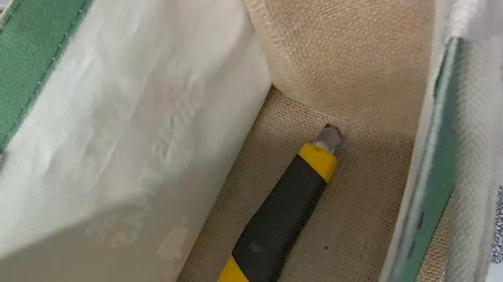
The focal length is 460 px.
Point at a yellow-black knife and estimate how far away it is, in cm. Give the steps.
Position in the image: (278, 242)
Endpoints: (252, 216), (296, 240)
Apparent size = sqrt((296 - 252)^2 + (240 - 216)^2) = 50 px
True size ≈ 3.6 cm
Distance from the camera = focal length * true size / apparent size = 460 * 3.6 / 50 = 33.1 cm
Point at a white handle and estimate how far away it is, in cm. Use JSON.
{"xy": [470, 0], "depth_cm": 11.8}
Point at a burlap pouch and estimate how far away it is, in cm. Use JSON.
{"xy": [342, 0], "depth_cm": 20.1}
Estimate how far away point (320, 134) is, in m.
0.361
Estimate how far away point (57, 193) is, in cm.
23.0
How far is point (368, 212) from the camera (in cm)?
33.0
